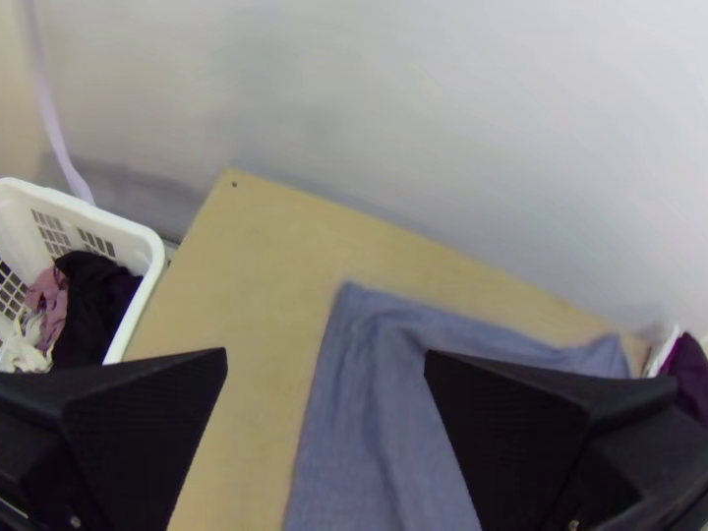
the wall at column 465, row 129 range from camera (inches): 16
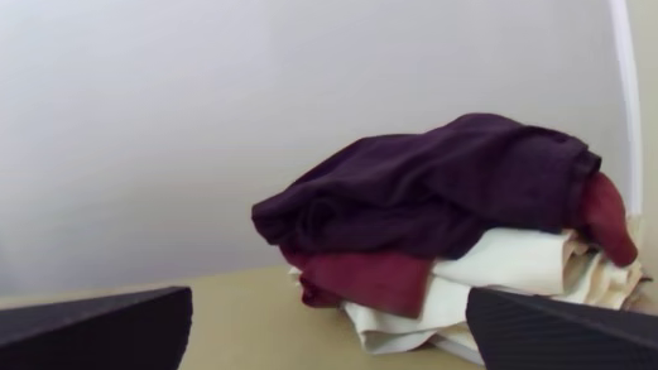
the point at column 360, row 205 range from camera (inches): 13
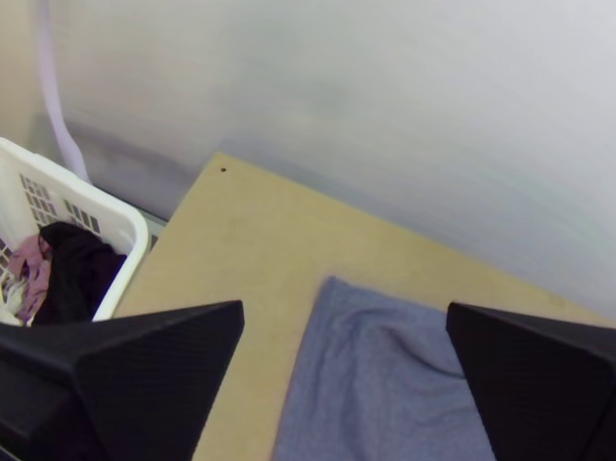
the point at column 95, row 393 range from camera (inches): 2
